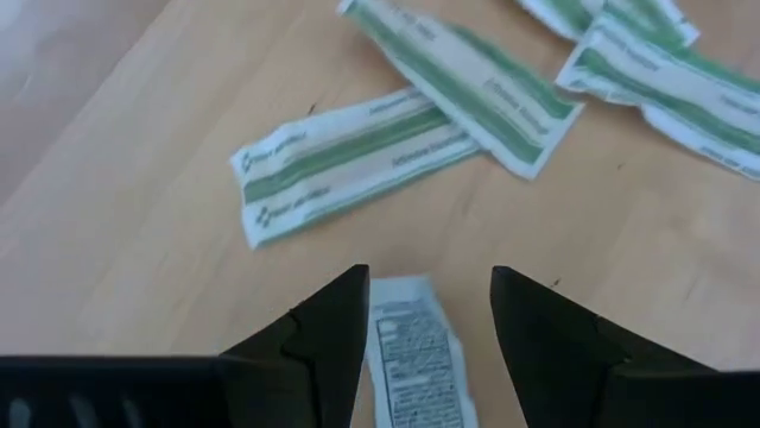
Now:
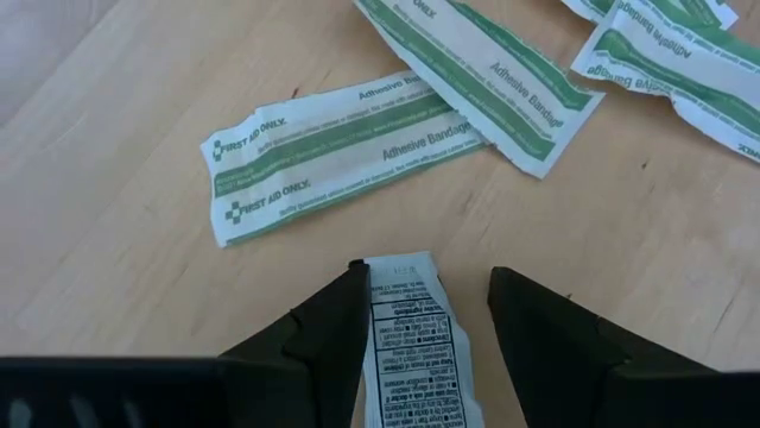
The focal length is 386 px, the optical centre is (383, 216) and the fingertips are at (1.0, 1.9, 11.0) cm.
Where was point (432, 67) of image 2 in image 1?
[434, 84]
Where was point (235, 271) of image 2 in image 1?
[265, 271]
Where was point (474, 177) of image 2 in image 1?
[472, 181]
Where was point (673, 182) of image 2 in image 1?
[645, 179]
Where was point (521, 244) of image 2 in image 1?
[514, 236]
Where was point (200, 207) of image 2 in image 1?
[232, 213]
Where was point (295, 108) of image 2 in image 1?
[313, 124]
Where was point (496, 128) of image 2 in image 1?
[491, 137]
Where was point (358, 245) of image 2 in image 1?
[372, 246]
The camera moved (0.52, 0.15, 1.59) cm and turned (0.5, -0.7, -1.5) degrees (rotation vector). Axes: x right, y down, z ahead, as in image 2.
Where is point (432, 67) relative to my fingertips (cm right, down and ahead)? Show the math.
Match in image 1: (434, 84)
Lens distortion: small
With the camera's turn undone = (434, 84) rotated by (-0.5, 0.7, 1.5) degrees = (442, 89)
Disparity in y = 89 − 67 = 22 px
Pixels from centre = 89 − 216 = -127 px
Depth = (focal length × move down − pixels from centre × move ahead) ÷ disparity = (386 × 0.15 − (-127) × 1.59) ÷ 22 = (57.9 − (-201.93)) ÷ 22 = 259.83 ÷ 22 = 11.8 cm
Right of the camera = (x − centre x) × depth ÷ focal length = (432 − 383) × 11.8 ÷ 386 = 1.5 cm
Down from the camera = (y − centre y) × depth ÷ focal length = (67 − 216) × 11.8 ÷ 386 = -4.6 cm
Offset = (right, down, depth) − fingertips = (1.5, -4.6, 11.8) − (1.0, 1.9, 11.0) = (0.5, -6.5, 0.8) cm
Is that point where the fingertips would close? no
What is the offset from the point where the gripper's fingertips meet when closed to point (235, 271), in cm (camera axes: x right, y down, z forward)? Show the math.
Match in image 1: (265, 271)
Lens distortion: small
With the camera's turn undone = (265, 271) rotated by (-0.5, 0.7, 1.5) degrees = (269, 271)
Disparity in x = 269 − 235 = 34 px
Pixels from centre = 269 − 383 = -114 px
Depth = (focal length × move right − pixels from centre × move ahead) ÷ disparity = (386 × 0.52 − (-114) × 1.59) ÷ 34 = (200.72 − (-181.26)) ÷ 34 = 381.98 ÷ 34 = 11.2 cm
Right of the camera = (x − centre x) × depth ÷ focal length = (235 − 383) × 11.2 ÷ 386 = -4.3 cm
Down from the camera = (y − centre y) × depth ÷ focal length = (271 − 216) × 11.2 ÷ 386 = 1.6 cm
Offset = (right, down, depth) − fingertips = (-4.3, 1.6, 11.2) − (1.0, 1.9, 11.0) = (-5.3, -0.3, 0.2) cm
Is that point where the fingertips would close? no
